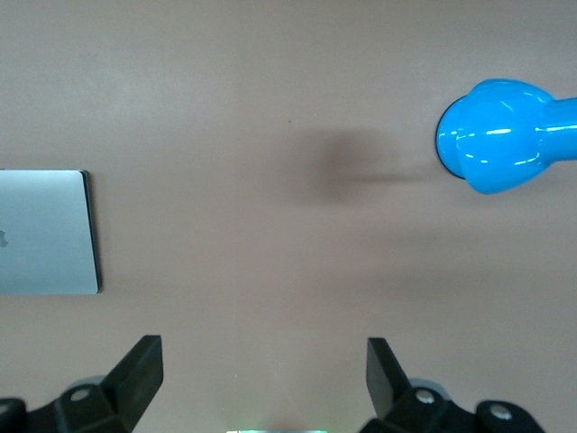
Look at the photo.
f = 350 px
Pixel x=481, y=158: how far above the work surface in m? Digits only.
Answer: 0.235
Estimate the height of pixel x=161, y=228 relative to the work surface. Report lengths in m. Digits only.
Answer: 0.000
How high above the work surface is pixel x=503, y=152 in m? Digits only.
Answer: 0.251
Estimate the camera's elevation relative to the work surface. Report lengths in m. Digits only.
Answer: 0.579
